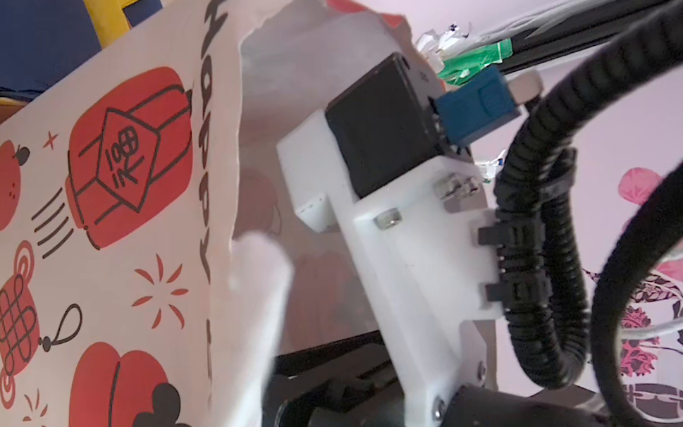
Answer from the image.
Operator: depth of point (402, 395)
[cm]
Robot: Close to 12.3 cm.
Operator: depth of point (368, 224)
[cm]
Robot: Close to 12.6 cm.
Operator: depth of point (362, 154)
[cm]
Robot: Close to 12.8 cm.
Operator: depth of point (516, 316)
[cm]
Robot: Close to 12.3 cm.
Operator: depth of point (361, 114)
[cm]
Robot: Close to 12.9 cm.
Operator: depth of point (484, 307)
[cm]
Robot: Close to 12.6 cm.
